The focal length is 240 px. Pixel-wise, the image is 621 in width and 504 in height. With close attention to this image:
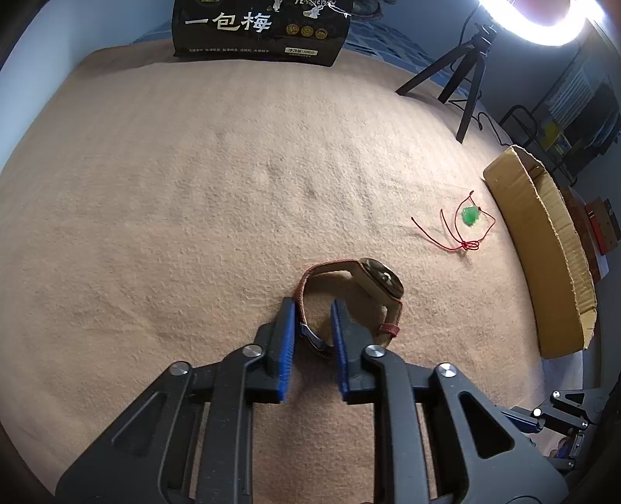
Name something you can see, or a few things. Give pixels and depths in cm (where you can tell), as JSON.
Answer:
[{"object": "red cord", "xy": [469, 216]}, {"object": "brown leather-strap watch", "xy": [364, 283], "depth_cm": 13.0}, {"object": "tripod", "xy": [461, 76], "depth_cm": 27.0}, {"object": "black snack bag", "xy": [264, 30]}, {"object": "cardboard box", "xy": [543, 247]}]

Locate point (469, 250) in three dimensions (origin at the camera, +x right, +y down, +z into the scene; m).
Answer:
(0.140, 0.005, 0.178)

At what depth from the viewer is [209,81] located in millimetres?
200

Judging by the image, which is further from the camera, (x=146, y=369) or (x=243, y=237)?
(x=243, y=237)

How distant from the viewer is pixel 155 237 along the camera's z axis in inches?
4.75

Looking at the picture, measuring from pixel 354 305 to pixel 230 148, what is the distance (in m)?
0.14

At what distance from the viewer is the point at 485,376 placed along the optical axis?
0.13 meters

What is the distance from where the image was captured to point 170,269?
0.380ft

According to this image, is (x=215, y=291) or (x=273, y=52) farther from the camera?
(x=273, y=52)

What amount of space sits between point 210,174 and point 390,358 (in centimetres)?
15.0

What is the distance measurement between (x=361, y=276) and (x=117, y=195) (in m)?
0.17

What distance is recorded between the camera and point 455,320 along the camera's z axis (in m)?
0.14

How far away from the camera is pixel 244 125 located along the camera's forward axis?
0.18 m

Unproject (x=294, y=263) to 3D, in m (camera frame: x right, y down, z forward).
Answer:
(-0.010, 0.011, 0.136)

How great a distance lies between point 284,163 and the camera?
0.550 ft

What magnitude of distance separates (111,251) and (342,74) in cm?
33.8

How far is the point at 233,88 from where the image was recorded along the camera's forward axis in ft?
0.66

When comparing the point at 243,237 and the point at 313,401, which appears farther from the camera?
the point at 243,237
